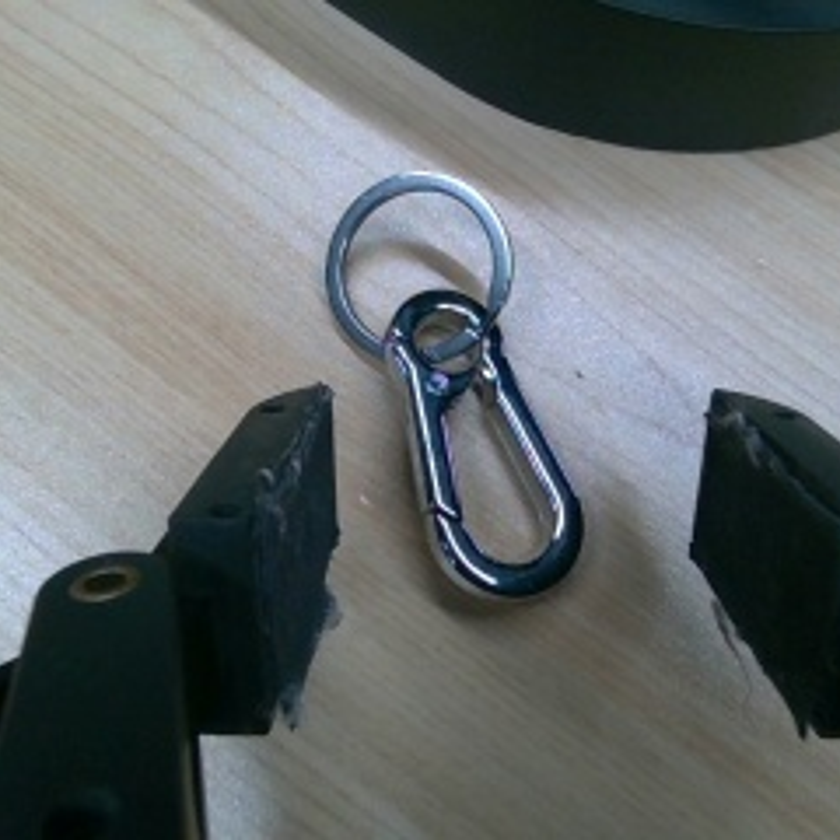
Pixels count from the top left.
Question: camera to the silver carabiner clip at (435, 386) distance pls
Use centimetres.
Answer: 11.4

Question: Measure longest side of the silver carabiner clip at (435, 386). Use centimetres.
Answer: 4.8

